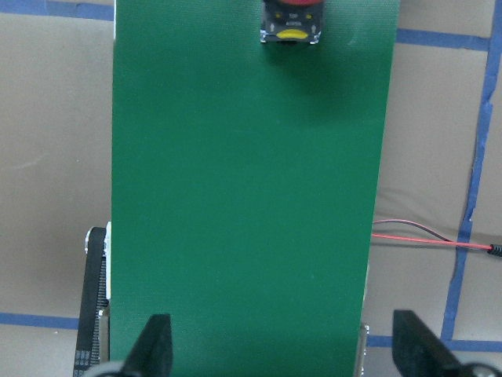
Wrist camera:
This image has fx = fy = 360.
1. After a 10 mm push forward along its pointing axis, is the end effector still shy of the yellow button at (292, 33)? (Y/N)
Y
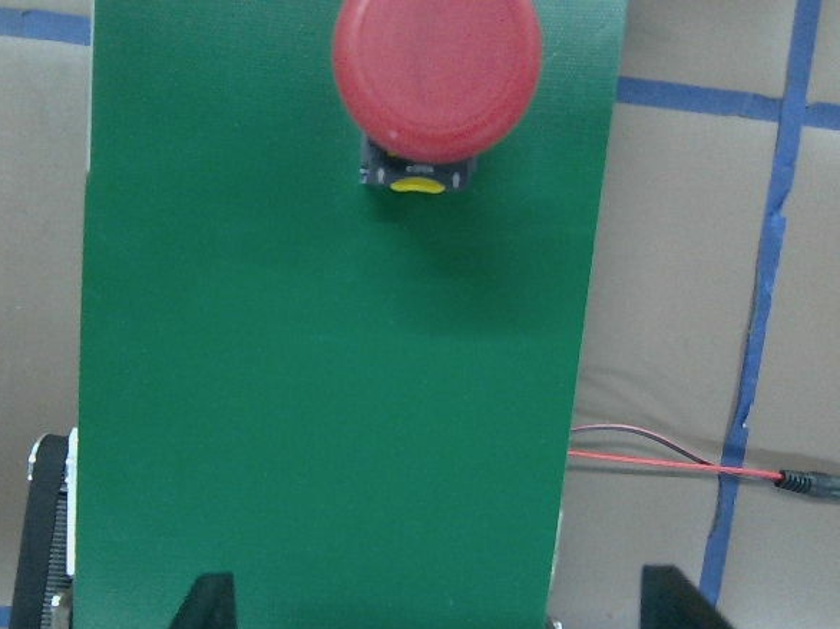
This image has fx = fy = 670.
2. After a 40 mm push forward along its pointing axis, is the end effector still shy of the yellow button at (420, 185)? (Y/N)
N
